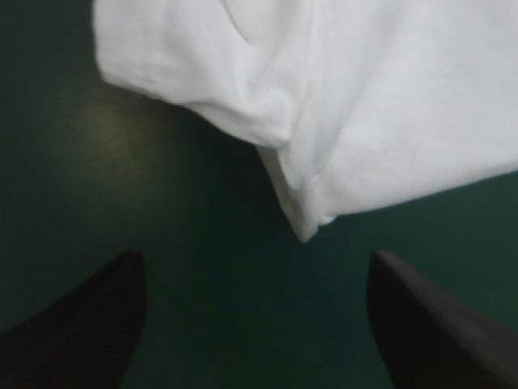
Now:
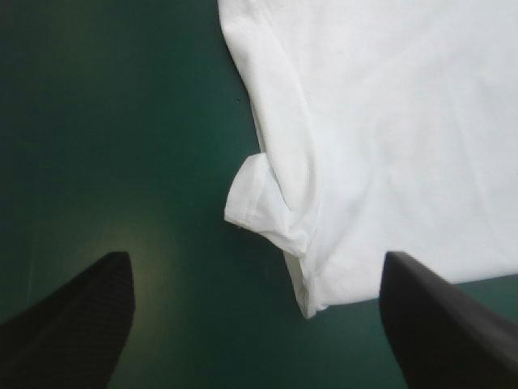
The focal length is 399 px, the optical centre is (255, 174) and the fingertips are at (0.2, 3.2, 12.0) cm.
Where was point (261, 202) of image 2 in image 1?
[169, 30]
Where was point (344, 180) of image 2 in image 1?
out of view
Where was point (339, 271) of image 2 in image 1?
[359, 155]
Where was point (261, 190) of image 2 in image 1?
[166, 1]
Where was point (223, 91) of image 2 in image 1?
out of view
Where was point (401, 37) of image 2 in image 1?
out of view
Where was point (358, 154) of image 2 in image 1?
out of view
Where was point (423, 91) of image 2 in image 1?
out of view
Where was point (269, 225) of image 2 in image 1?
[198, 87]
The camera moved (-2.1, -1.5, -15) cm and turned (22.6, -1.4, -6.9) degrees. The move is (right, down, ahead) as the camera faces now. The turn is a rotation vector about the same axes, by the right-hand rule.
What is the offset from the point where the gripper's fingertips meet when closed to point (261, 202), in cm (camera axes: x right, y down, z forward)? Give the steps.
In image 1: (169, 30)
Lens distortion: small
With the camera's turn undone = (169, 30) rotated by (-22.6, 1.4, 6.9) degrees = (192, 185)
Disparity in x = 192 − 261 = -69 px
Pixels from centre = 192 − 255 = -63 px
Depth = (focal length × move right − pixels from centre × move ahead) ÷ disparity = (399 × (-2.1) − (-63) × (-15)) ÷ (-69) = (-837.9 − 945) ÷ (-69) = -1782.9 ÷ (-69) = 25.8 cm
Right of the camera = (x − centre x) × depth ÷ focal length = (261 − 255) × 25.8 ÷ 399 = 0.4 cm
Down from the camera = (y − centre y) × depth ÷ focal length = (202 − 174) × 25.8 ÷ 399 = 1.8 cm
From the fingertips = (right, down, depth) − fingertips = (0.4, 1.8, 25.8) − (0.2, 3.2, 12.0) = (0.2, -1.4, 13.8) cm
Is that point where the fingertips would close? no
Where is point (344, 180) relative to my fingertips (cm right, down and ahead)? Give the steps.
In image 1: out of view, so can't triangulate
Estimated depth ≈ 29.2 cm
Right of the camera = (x − centre x) × depth ÷ focal length = (344 − 255) × 29.2 ÷ 399 = 6.5 cm
Down from the camera = (y − centre y) × depth ÷ focal length = (180 − 174) × 29.2 ÷ 399 = 0.4 cm
From the fingertips = (right, down, depth) − fingertips = (6.5, 0.4, 29.2) − (0.2, 3.2, 12.0) = (6.3, -2.8, 17.2) cm
Is that point where the fingertips would close? no
